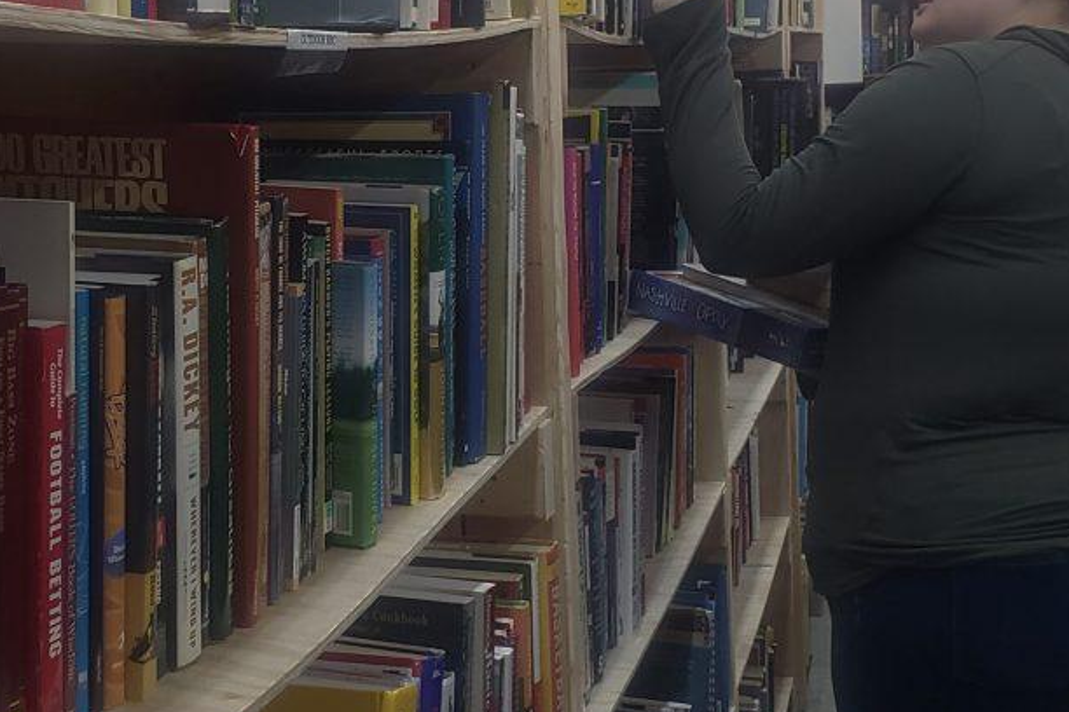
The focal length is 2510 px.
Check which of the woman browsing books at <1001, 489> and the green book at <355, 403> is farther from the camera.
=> The woman browsing books
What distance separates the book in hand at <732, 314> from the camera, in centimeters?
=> 297.2 centimeters
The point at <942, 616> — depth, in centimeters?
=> 252.7 centimeters
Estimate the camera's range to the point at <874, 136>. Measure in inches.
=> 96.3 inches
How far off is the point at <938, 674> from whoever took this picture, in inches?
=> 100.3 inches
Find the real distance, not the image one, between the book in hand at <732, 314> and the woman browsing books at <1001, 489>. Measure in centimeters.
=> 56.1 centimeters
